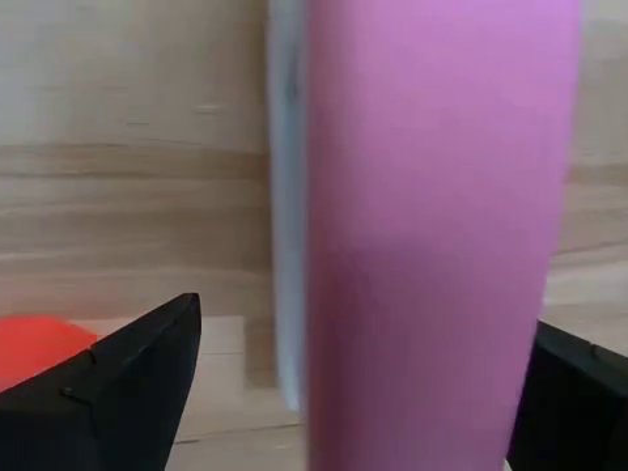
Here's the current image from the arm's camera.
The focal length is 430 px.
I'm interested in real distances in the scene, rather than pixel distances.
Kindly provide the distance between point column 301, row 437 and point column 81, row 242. Looks like 11.2cm.
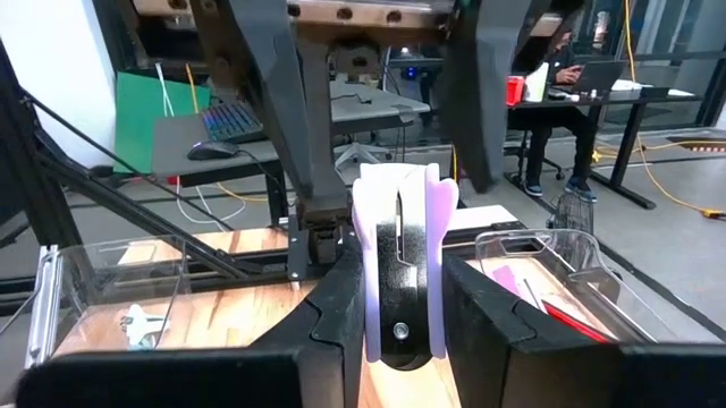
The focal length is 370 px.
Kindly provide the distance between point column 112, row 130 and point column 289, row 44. Looks like 365.9cm.
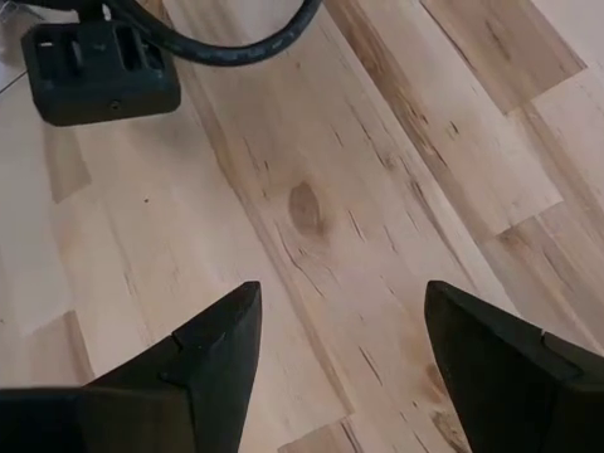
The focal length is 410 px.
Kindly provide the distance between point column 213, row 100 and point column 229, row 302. Looks like 18.8cm.
